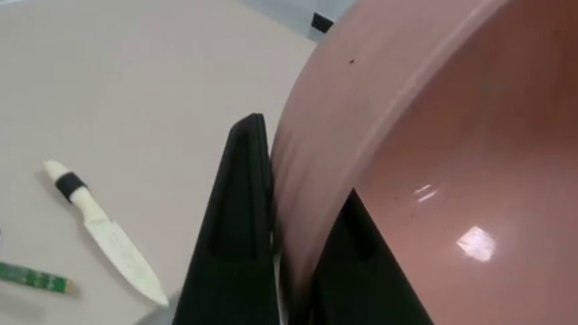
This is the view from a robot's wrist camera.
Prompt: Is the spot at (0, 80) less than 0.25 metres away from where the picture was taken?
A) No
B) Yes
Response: A

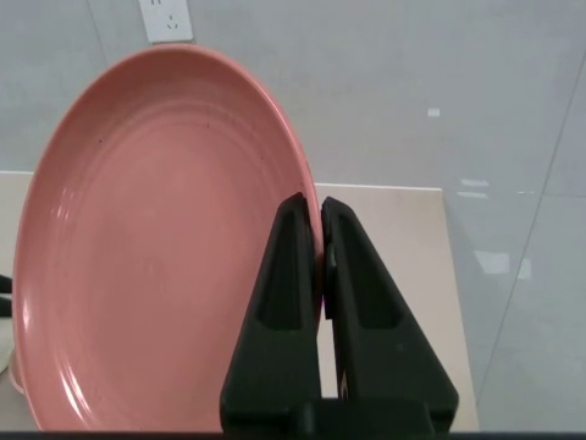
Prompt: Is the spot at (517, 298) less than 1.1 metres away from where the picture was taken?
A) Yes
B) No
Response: A

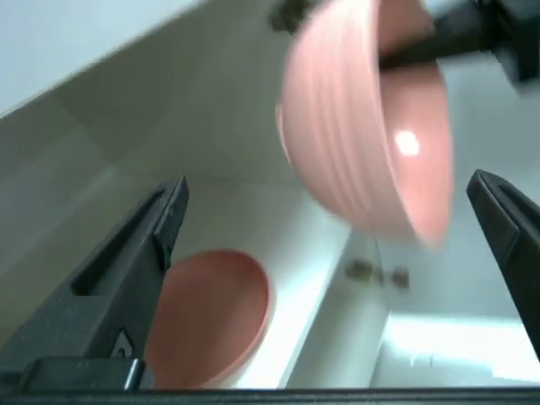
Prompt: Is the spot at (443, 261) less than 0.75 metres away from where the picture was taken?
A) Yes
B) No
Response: A

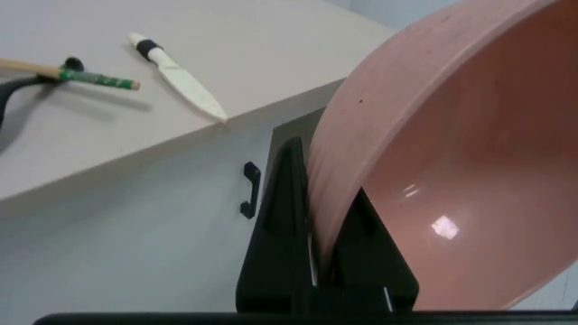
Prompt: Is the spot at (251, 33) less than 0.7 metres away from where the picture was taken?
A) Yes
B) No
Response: A

